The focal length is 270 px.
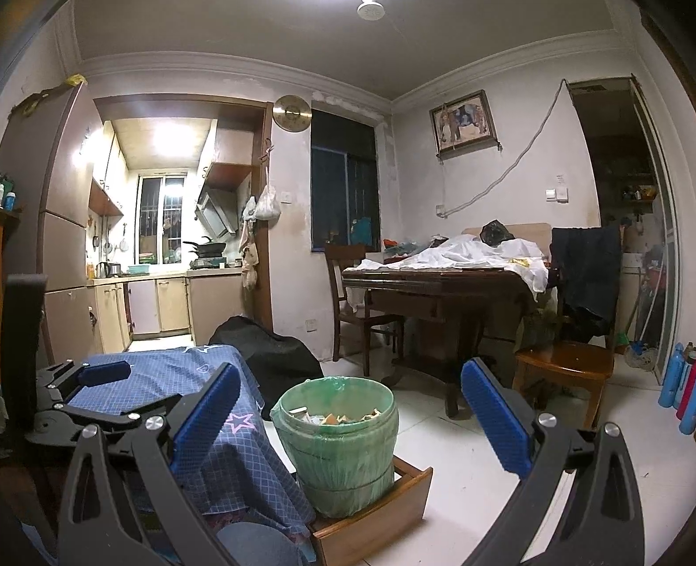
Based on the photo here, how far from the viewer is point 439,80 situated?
197.7 cm

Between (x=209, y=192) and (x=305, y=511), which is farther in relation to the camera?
(x=209, y=192)

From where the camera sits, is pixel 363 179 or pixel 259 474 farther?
pixel 363 179

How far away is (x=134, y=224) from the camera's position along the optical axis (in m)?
2.968

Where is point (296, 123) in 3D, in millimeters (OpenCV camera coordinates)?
(-433, -1327, 1953)

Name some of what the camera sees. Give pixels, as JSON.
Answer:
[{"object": "open wooden drawer", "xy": [376, 522]}]

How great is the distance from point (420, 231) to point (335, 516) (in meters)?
2.398

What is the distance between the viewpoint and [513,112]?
4.942 ft

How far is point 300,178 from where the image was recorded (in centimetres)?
202.2

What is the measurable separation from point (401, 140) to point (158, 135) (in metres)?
2.738

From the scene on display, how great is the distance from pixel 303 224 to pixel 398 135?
154.7cm

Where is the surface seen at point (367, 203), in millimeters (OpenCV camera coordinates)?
(191, -781, 2592)

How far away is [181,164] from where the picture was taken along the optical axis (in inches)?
120.43

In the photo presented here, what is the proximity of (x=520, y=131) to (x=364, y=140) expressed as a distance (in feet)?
5.144

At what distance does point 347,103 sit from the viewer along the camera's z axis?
7.489 feet

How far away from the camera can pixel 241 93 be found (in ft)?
5.470

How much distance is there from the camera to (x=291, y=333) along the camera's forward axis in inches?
78.33
